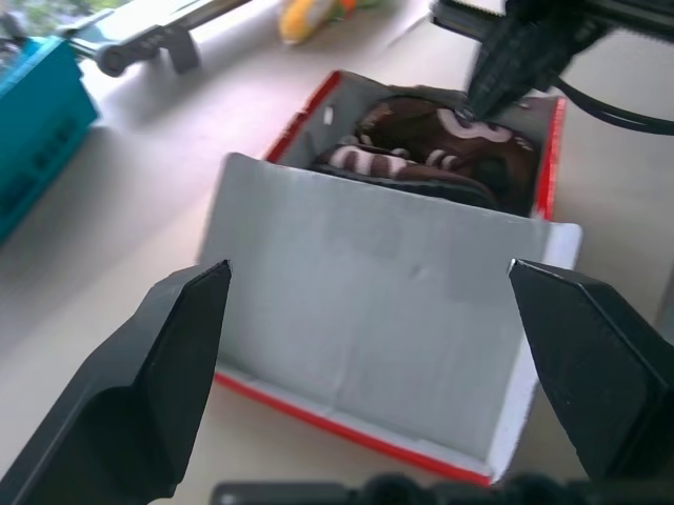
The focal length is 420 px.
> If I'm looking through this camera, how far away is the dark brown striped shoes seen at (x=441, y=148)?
30.6cm
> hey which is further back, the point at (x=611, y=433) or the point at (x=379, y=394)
The point at (x=379, y=394)
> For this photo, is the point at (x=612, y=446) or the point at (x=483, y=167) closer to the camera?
The point at (x=612, y=446)
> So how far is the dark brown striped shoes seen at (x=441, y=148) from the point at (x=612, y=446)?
26.5cm
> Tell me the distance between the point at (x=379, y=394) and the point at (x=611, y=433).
16.8cm
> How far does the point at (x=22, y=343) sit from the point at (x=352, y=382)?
23.4cm
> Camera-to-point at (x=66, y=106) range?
38.8cm
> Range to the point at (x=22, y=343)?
28.7cm
